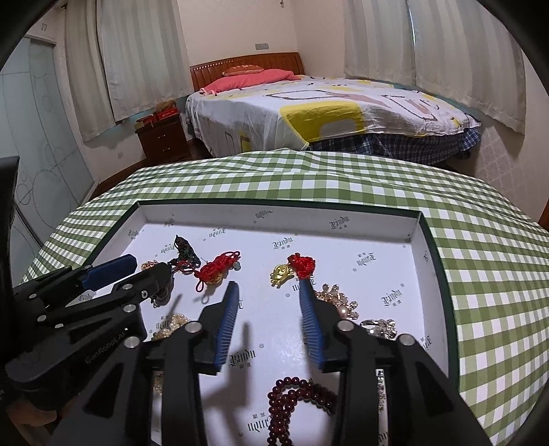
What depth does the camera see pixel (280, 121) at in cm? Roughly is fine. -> 38 centimetres
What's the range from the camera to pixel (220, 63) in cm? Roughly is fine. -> 170 centimetres
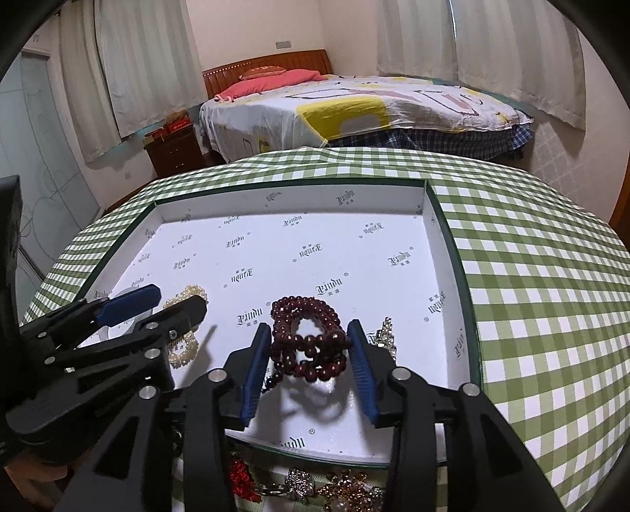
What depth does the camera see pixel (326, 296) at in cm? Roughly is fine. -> 16 centimetres
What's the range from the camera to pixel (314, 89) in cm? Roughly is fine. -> 69 centimetres
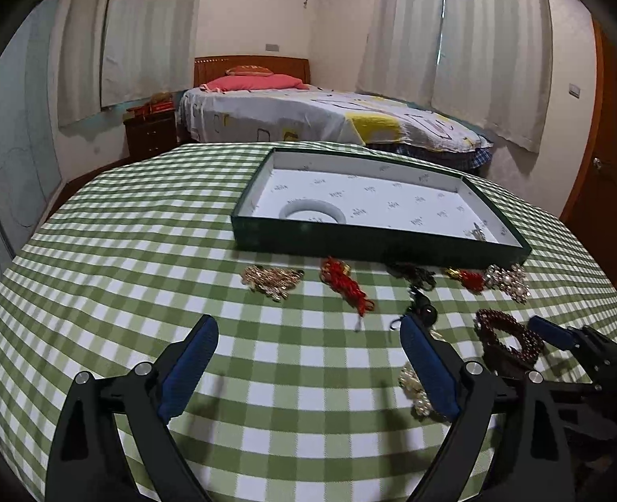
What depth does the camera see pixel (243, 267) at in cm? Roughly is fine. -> 20 centimetres
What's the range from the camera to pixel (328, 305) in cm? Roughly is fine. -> 18 centimetres
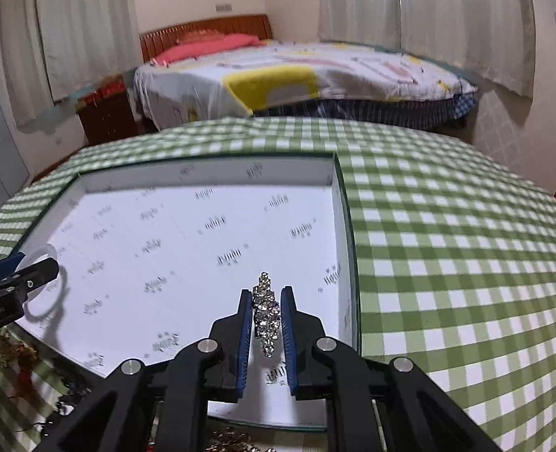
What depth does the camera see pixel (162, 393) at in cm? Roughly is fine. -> 6 centimetres
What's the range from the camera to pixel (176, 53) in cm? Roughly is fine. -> 153 centimetres
